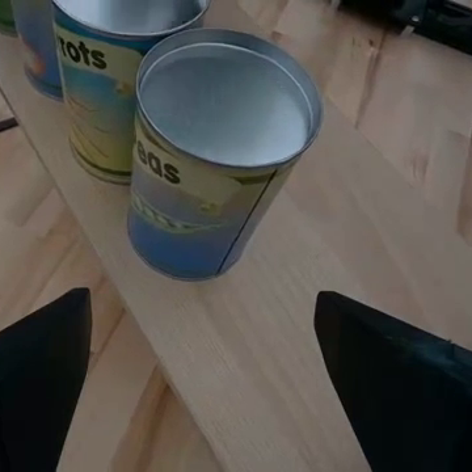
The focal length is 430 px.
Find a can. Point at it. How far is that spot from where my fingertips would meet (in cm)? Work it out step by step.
Where the fingertips would meet: at (213, 314), depth ~ 11.0 cm
Can: at (228, 96), depth ~ 15.4 cm
Forward = object depth - fingertip depth = 15.4 - 11.0 = 4.4 cm
Right of the fingertips ~ 1.0 cm
Down from the fingertips ~ -7.1 cm
Total distance = sqrt(forward**2 + right**2 + down**2) = sqrt(4.4**2 + 1.0**2 + (-7.1)**2) = 8.4 cm
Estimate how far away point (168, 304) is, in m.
0.215
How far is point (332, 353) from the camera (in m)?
0.098
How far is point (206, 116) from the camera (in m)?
0.148
